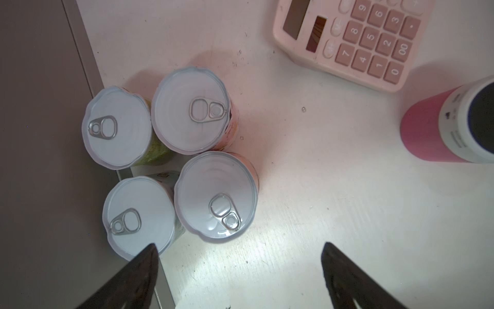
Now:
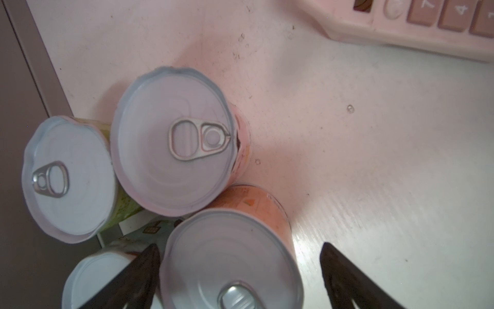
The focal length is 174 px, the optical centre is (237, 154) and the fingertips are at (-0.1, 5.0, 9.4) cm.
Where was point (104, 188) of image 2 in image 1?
[142, 135]
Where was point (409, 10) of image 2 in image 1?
[336, 55]
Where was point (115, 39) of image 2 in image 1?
[146, 37]
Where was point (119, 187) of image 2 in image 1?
[153, 135]
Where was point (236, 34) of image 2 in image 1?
[235, 49]
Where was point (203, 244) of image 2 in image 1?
[203, 171]
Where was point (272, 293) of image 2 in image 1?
[241, 202]
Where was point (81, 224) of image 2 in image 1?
[121, 158]
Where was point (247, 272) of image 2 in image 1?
[228, 189]
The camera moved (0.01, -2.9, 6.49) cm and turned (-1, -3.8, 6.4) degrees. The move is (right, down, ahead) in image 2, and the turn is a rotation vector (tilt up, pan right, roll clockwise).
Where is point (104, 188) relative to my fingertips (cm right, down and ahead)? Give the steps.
Match in image 1: (142, 135)
Lens distortion: small
Corrected for the turn = (142, 135) rotated by (1, 3.8, -6.4) degrees = (155, 142)
Shift in x = 155 - 104 = 51 px
Pixels from centre = 155 - 237 = -82 px
Depth = (focal length · move right - pixels from centre · move ahead) / shift = (174 · 0.01 - (-82) · 6.49) / 51 = (1.74 - (-532.18)) / 51 = 533.92 / 51 = 10.5 cm
Right of the camera ≈ -8.0 cm
Down from the camera ≈ 1.9 cm
From the fingertips = (right, down, depth) - fingertips = (-8.0, 1.9, 10.5) - (-0.1, 5.0, 9.4) = (-7.9, -3.1, 1.1) cm
Would the fingertips close on that exact spot? no
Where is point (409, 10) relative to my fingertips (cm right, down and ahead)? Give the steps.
Match in image 1: (336, 55)
Lens distortion: small
Corrected for the turn = (336, 55) rotated by (1, 3.8, -6.4) degrees = (340, 35)
Shift in x = 340 - 409 = -69 px
Pixels from centre = 340 - 237 = 103 px
Depth = (focal length · move right - pixels from centre · move ahead) / shift = (174 · 0.01 - 103 · 6.49) / (-69) = (1.74 - 668.47) / (-69) = -666.73 / (-69) = 9.7 cm
Right of the camera ≈ 9.6 cm
Down from the camera ≈ -7.5 cm
From the fingertips = (right, down, depth) - fingertips = (9.6, -7.5, 9.7) - (-0.1, 5.0, 9.4) = (9.7, -12.5, 0.3) cm
Would the fingertips close on that exact spot? no
